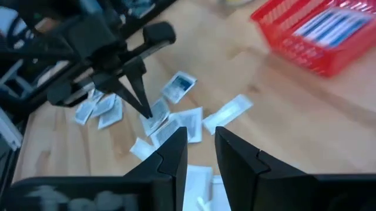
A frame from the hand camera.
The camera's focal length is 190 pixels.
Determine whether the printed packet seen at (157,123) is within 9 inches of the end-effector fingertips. Yes.
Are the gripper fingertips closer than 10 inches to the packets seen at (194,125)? Yes.
